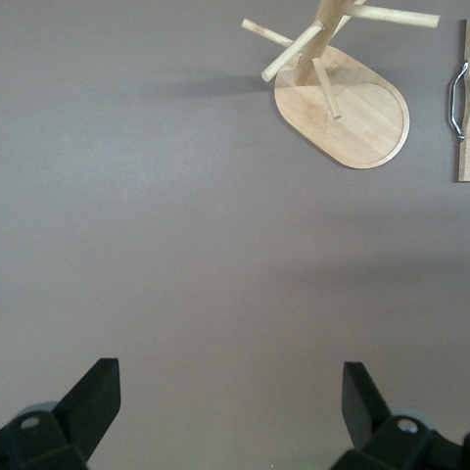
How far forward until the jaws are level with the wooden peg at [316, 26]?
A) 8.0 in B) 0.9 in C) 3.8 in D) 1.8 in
A
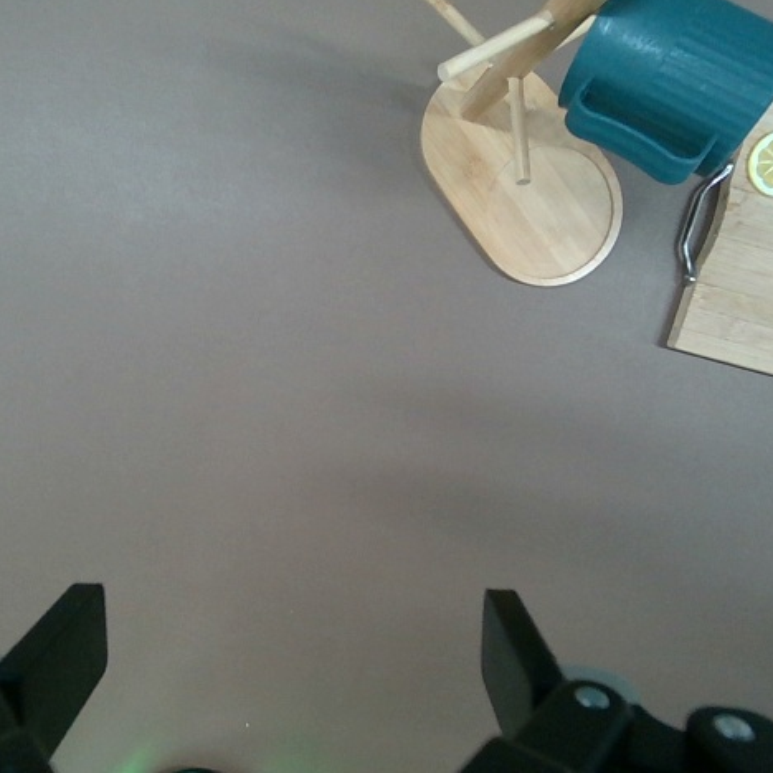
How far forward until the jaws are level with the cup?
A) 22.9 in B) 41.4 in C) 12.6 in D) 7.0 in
D
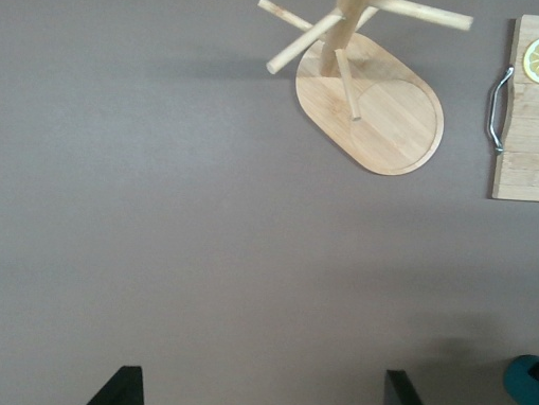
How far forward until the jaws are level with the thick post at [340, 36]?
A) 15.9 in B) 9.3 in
B
